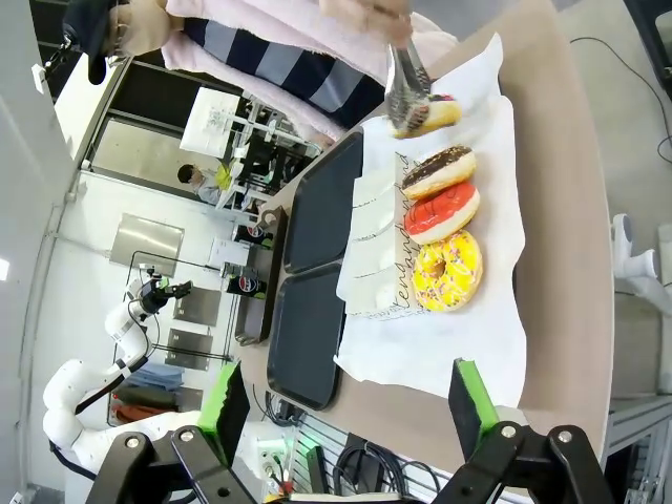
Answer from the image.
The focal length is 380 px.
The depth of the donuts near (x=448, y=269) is 38.0 centimetres.
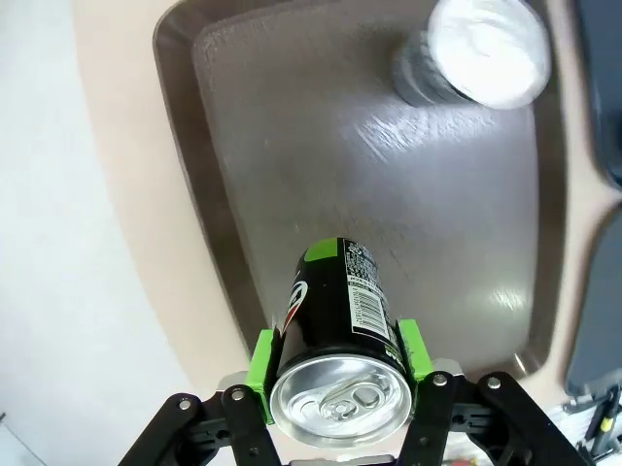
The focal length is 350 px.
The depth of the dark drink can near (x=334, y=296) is 14.0 centimetres.
